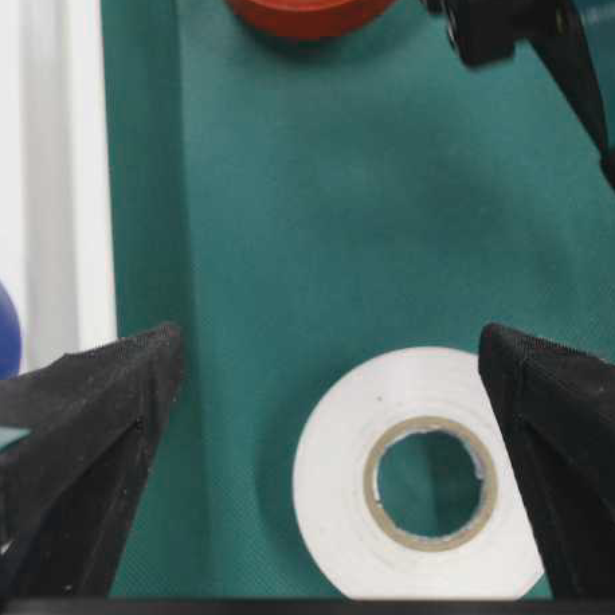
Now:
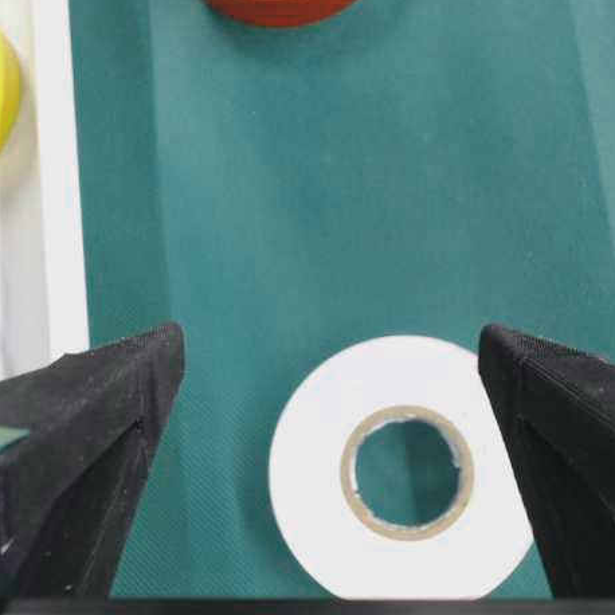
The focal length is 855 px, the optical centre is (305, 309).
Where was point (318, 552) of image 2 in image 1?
[340, 561]
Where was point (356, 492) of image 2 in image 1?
[378, 502]
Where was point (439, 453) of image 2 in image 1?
[462, 464]
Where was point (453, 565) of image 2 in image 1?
[474, 576]
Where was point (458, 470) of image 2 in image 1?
[481, 482]
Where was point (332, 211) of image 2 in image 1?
[356, 221]
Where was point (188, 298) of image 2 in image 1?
[212, 306]
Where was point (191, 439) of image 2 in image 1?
[213, 446]
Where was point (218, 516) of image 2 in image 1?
[239, 523]
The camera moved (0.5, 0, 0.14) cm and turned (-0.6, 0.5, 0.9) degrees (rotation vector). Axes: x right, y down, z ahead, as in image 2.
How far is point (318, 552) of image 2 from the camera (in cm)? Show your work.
Match in image 1: (340, 561)
Lens distortion: small
Corrected for the turn = (340, 561) rotated by (0.6, -0.5, -0.9) degrees = (336, 551)
Shift in x = 336 - 318 = 18 px
Pixels from centre = 336 - 305 = 31 px
Depth = (focal length × move right - pixels from centre × move ahead) / shift = (855 × 0.5 - 31 × 0.14) / 18 = (427.5 - 4.34) / 18 = 423.16 / 18 = 23.5 cm
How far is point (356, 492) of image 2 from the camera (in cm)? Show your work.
Match in image 1: (378, 502)
Lens distortion: small
Corrected for the turn = (378, 502) rotated by (0.6, -0.5, -0.9) degrees = (373, 491)
Shift in x = 373 - 356 = 17 px
Pixels from centre = 373 - 305 = 68 px
Depth = (focal length × move right - pixels from centre × move ahead) / shift = (855 × 0.5 - 68 × 0.14) / 17 = (427.5 - 9.52) / 17 = 417.98 / 17 = 24.6 cm
